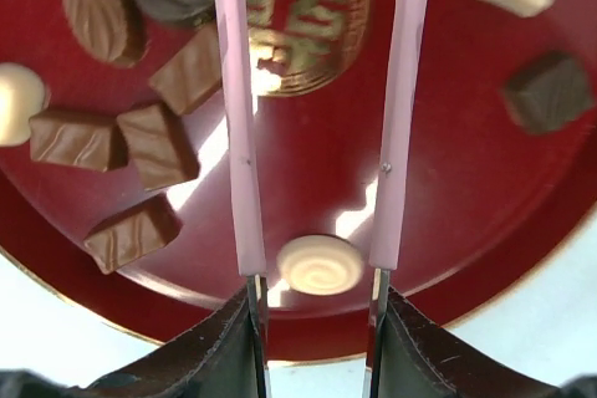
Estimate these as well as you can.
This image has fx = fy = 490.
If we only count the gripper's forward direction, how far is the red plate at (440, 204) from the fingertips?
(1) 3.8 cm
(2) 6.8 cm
(2) 6.8 cm
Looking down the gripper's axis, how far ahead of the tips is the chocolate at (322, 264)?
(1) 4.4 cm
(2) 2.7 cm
(1) 4.4 cm
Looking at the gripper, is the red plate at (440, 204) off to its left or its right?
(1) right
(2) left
(1) right
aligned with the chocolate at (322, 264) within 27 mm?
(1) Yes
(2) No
(2) No
